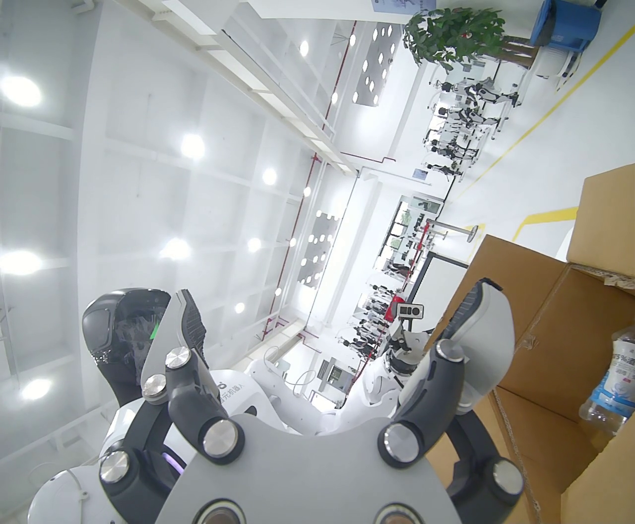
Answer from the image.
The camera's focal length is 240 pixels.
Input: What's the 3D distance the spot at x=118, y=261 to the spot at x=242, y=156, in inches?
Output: approx. 109.0 in
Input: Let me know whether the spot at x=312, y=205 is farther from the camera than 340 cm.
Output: yep
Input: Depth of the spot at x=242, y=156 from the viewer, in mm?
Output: approx. 4638 mm
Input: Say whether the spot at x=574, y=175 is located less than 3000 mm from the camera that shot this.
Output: yep
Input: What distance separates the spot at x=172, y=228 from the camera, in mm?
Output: approx. 3990 mm
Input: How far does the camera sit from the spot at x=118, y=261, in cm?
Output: approx. 344.1 cm
